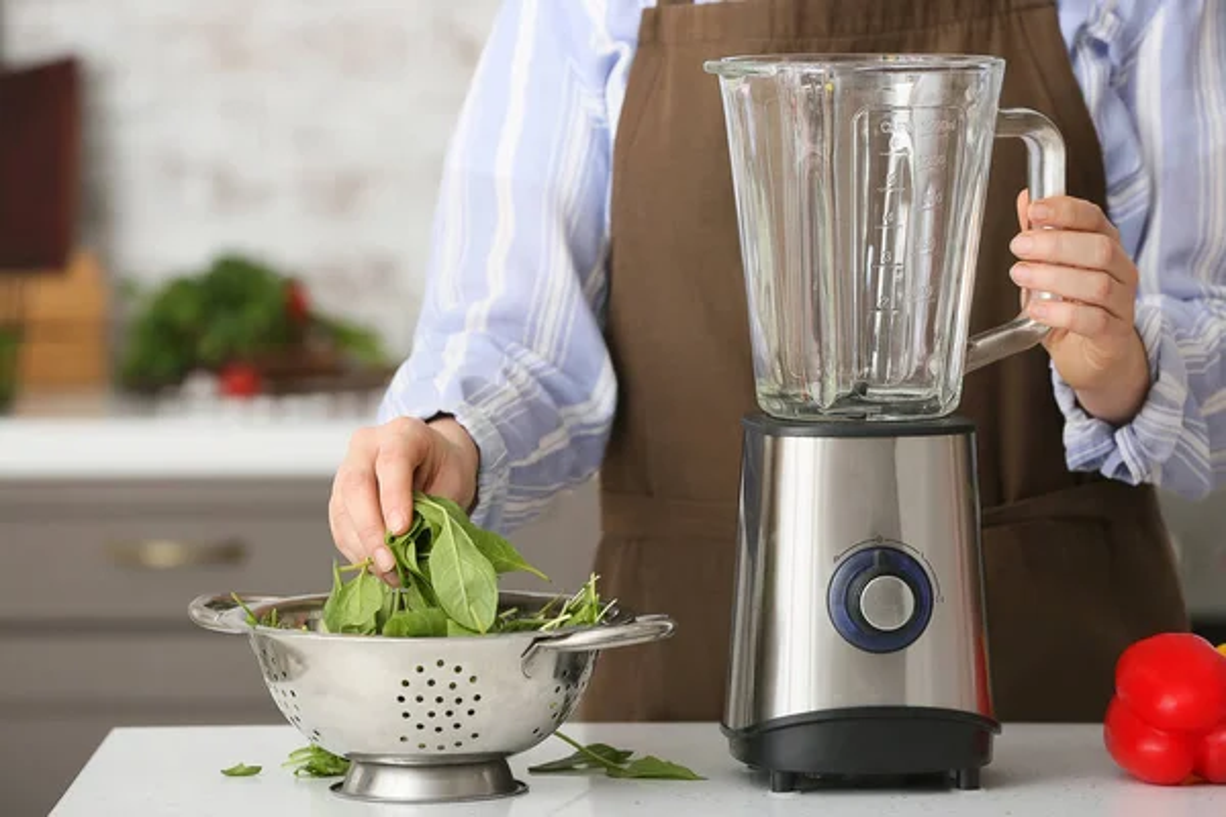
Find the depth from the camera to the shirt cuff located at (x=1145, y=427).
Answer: about 168.8 cm
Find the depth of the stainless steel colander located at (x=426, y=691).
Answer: about 144.1 cm
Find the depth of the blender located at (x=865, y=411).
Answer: about 152.0 cm
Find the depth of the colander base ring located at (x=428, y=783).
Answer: about 148.9 cm
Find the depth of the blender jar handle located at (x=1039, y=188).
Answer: about 153.0 cm
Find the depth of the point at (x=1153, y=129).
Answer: about 181.8 cm
